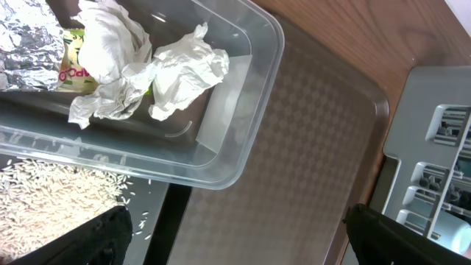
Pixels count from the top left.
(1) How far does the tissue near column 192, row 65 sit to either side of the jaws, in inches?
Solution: Around 1.3in left.
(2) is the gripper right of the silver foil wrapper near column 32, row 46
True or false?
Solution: True
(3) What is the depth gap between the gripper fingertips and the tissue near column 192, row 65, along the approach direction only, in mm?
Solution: Close to 118mm.
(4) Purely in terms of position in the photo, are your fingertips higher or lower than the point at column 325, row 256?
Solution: In the photo, the fingertips appear higher than the point at column 325, row 256.
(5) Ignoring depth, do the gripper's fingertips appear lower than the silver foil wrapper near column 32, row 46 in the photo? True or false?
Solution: True.
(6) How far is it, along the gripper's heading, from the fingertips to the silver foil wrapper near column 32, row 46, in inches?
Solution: 4.4in.
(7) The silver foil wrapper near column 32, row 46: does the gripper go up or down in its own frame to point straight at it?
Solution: The gripper should go up.
